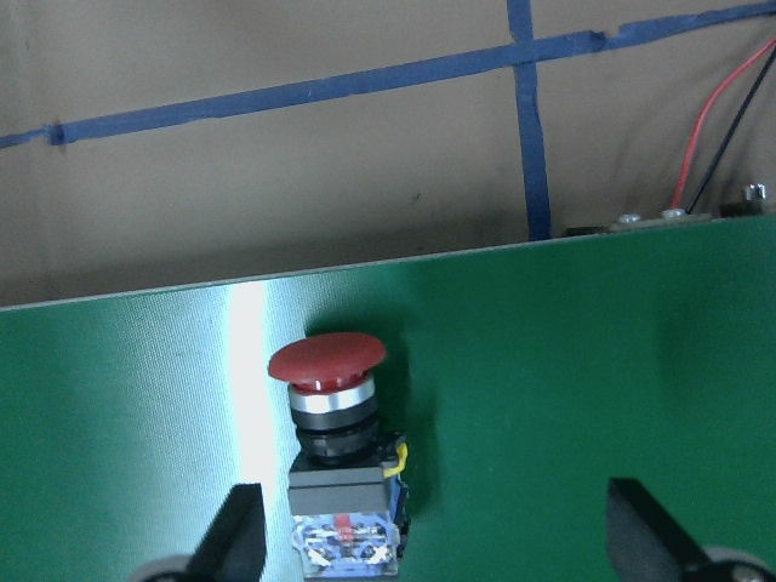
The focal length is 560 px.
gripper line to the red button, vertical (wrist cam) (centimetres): 3.2 up
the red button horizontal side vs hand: left
